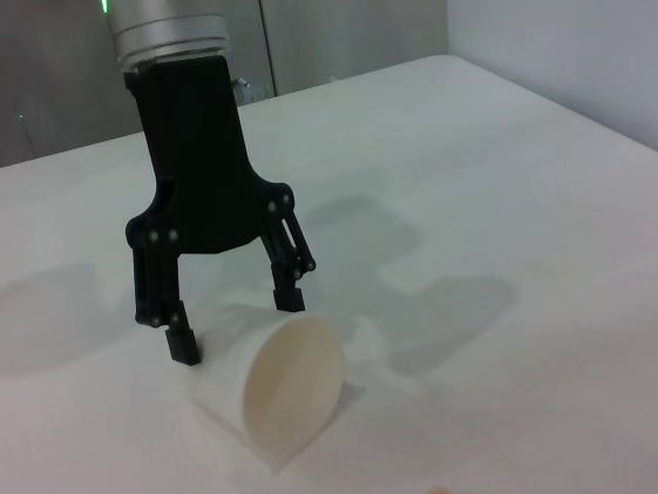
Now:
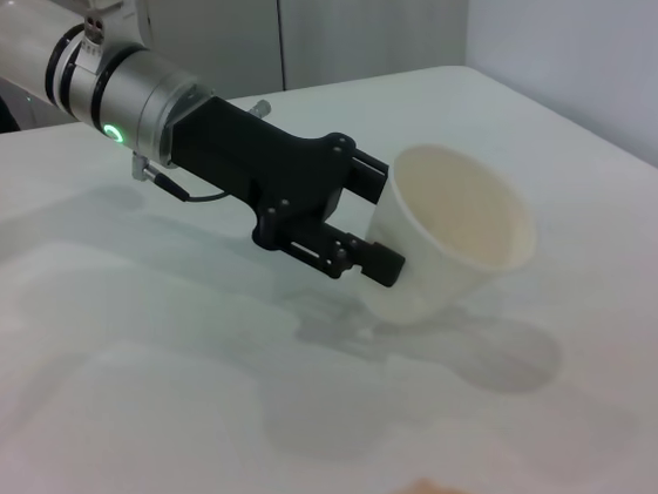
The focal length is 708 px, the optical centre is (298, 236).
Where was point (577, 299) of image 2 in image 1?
[579, 290]
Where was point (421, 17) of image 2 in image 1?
[403, 6]
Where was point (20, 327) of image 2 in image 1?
[39, 369]
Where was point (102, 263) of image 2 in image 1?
[112, 295]
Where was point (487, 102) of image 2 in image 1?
[475, 91]
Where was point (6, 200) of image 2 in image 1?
[12, 239]
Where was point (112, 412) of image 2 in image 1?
[136, 447]
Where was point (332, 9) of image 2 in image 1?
[314, 5]
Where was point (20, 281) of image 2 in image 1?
[34, 321]
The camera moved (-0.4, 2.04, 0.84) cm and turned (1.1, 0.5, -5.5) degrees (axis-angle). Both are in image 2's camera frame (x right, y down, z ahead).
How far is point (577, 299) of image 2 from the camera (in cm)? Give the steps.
Same point in image 1: (579, 290)
Lens distortion: small
With the camera's turn undone = (579, 290) rotated by (-1.1, -0.5, 5.5) degrees = (565, 330)
Disparity in y = 330 - 299 = 31 px
Pixels from centre = 330 - 236 = 94 px
Depth = (focal length * move down - pixels from centre * move ahead) / disparity = (708 * 2.04 - 94 * 0.84) / 31 = (1444.32 - 78.96) / 31 = 1365.36 / 31 = 44.0 cm
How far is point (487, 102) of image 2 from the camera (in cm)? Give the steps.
Same point in image 1: (475, 91)
Lens distortion: small
With the camera's turn undone = (475, 91) rotated by (-1.1, -0.5, 5.5) degrees = (480, 123)
Disparity in y = 123 - 102 = 21 px
Pixels from centre = 123 - 236 = -113 px
Depth = (focal length * move down - pixels from centre * move ahead) / disparity = (708 * 2.04 - (-113) * 0.84) / 21 = (1444.32 - (-94.92)) / 21 = 1539.24 / 21 = 73.3 cm
